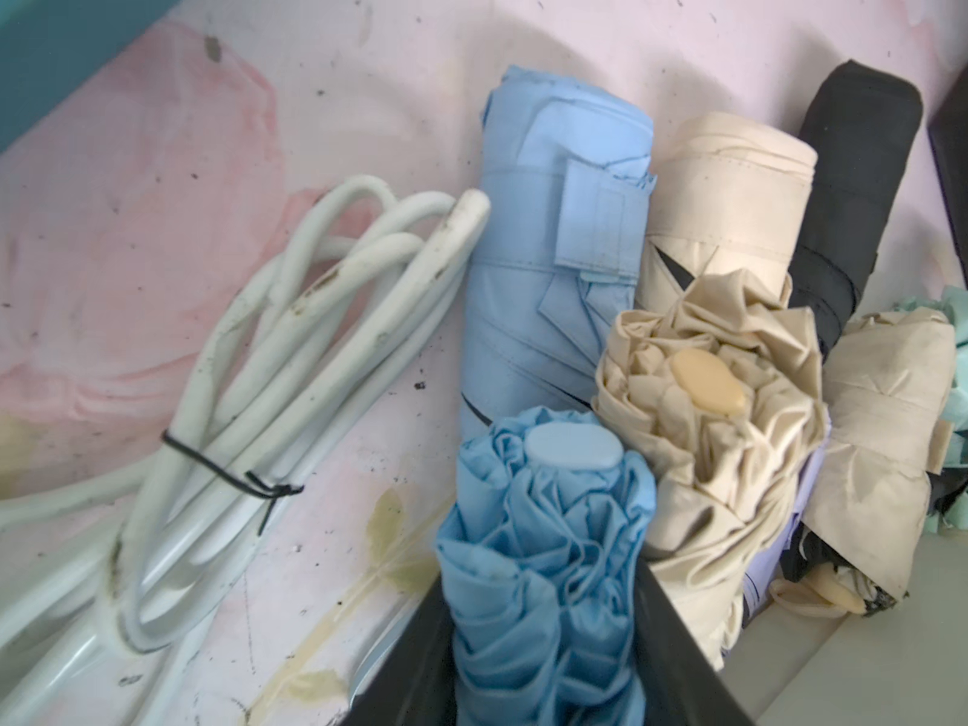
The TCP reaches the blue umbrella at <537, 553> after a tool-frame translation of 0.1 cm left, 2.6 cm up and 1.3 cm back.
